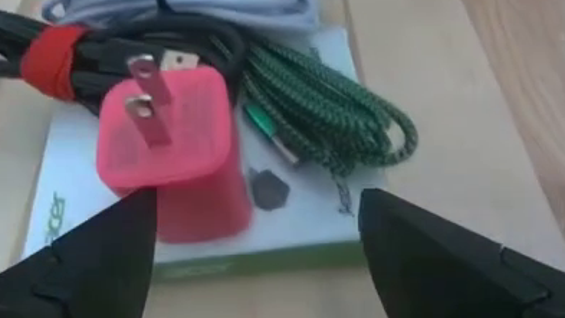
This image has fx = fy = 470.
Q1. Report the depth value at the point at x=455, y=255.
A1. 7.8 cm.

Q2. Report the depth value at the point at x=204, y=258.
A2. 13.8 cm.

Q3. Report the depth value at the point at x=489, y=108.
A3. 17.0 cm.

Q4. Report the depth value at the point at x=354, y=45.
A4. 19.3 cm.

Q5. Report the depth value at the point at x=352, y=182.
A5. 14.4 cm.

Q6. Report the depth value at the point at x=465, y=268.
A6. 7.5 cm.

